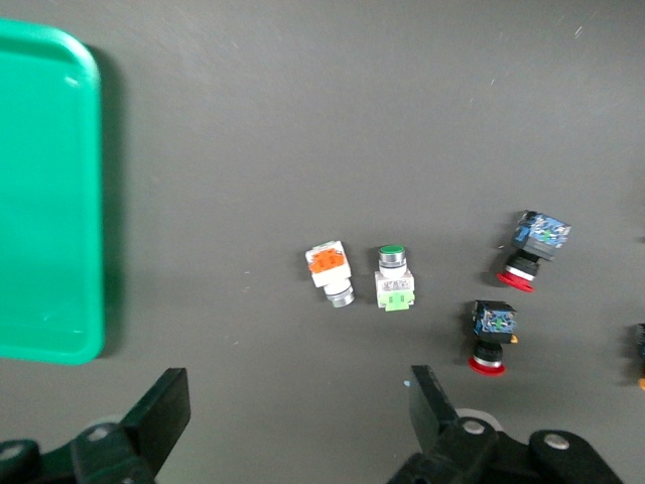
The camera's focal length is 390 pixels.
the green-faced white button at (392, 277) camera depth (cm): 38.9
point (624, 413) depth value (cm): 46.0
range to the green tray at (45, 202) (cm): 39.6
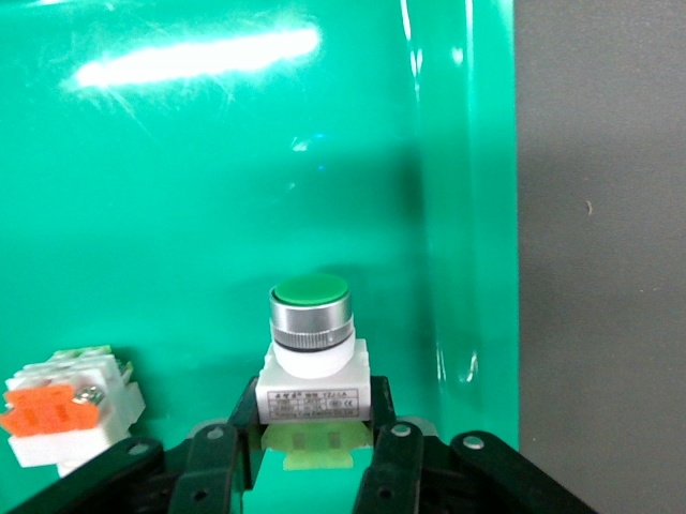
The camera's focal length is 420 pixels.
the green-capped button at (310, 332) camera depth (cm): 13.0
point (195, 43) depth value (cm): 14.0
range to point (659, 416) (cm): 19.5
